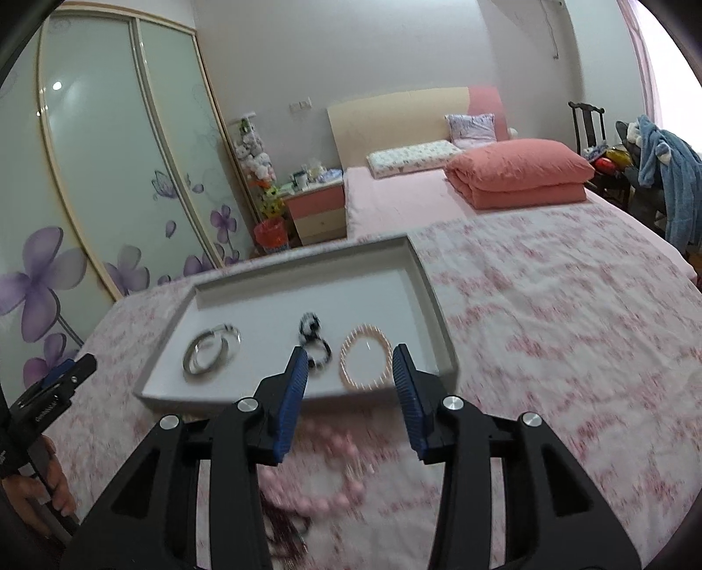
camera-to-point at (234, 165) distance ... 2.0 m
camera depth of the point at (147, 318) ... 0.4 m
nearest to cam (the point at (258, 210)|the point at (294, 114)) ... the point at (294, 114)
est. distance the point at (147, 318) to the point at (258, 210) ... 1.9 m
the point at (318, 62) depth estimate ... 1.6 m
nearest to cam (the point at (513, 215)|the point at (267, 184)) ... the point at (513, 215)
